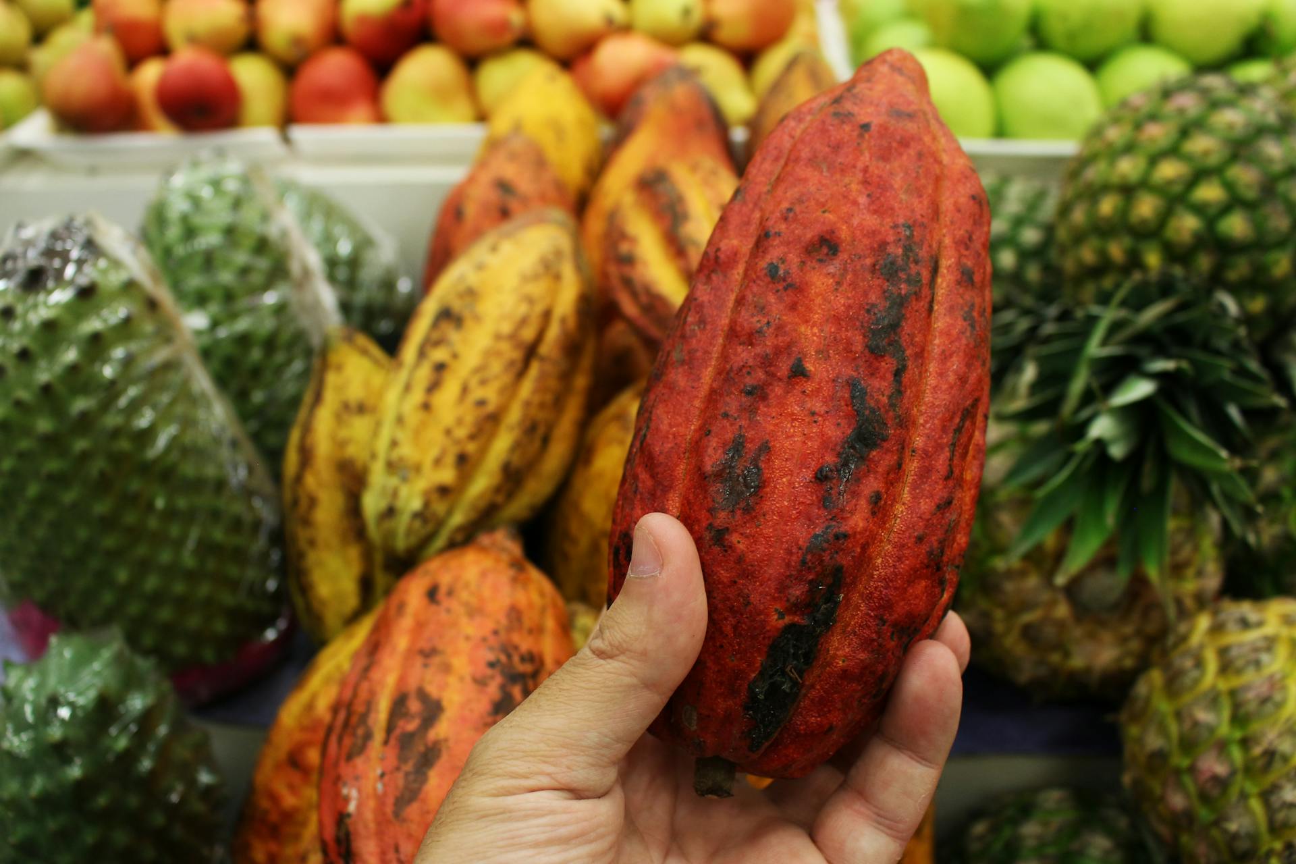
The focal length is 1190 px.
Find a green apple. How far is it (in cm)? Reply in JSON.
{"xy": [1046, 97], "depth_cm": 76.5}
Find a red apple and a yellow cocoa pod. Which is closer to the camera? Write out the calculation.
Red apple: at (619, 67), depth ≈ 77.1 cm
Yellow cocoa pod: at (484, 393), depth ≈ 47.8 cm
Compare the depths: 47.8 < 77.1
Closer to the camera: yellow cocoa pod
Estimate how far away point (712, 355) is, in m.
0.34
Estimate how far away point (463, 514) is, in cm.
48.1
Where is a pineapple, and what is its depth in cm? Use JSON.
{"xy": [1112, 484], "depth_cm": 49.9}
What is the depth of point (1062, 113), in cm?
76.4
